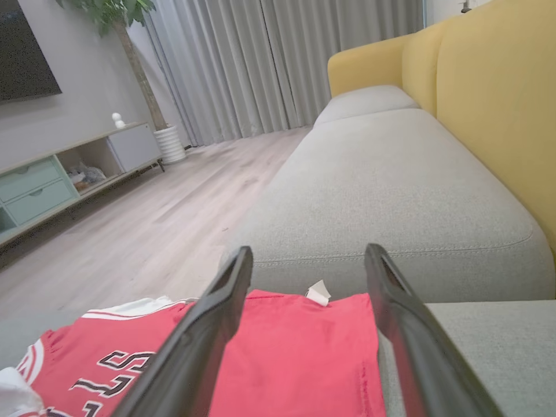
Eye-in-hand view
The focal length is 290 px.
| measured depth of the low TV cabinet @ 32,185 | 185.7 centimeters |
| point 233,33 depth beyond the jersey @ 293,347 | 296.1 centimeters |
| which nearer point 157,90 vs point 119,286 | point 119,286 |
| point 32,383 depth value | 30.1 centimeters |
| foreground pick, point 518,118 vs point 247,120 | point 518,118 |
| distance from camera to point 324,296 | 32.7 centimeters |
